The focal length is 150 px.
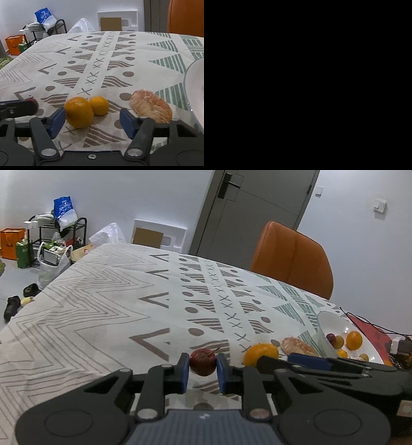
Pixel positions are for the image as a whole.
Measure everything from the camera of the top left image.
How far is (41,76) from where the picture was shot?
27.5cm

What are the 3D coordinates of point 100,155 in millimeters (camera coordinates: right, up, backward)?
(0, -31, -57)

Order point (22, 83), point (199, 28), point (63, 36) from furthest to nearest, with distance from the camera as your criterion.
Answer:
point (199, 28)
point (63, 36)
point (22, 83)

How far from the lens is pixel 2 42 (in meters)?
2.181

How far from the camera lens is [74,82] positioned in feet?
0.816

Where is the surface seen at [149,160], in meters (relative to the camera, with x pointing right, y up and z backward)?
(0.020, -0.032, -0.052)

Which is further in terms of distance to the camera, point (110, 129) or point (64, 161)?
point (110, 129)

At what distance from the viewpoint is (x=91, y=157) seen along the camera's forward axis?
56 mm

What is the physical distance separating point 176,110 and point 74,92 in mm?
153

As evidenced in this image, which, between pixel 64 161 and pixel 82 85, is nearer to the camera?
pixel 64 161

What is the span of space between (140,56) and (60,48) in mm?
219

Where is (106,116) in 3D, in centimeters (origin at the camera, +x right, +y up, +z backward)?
(0.6, -4.4, -18.9)

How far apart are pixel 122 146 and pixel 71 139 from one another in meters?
0.062

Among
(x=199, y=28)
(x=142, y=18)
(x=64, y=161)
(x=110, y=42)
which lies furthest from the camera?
(x=142, y=18)

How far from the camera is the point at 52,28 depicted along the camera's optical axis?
1.693 m

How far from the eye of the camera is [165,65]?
9.95 inches

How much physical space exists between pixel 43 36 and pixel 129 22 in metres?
1.122

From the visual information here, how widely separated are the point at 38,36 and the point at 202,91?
2.058 m

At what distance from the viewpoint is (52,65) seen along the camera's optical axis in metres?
0.309

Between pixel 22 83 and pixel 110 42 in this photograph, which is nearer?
pixel 22 83

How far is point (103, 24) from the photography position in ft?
5.181

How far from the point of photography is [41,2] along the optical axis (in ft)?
5.375

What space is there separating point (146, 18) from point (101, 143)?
61.62 inches
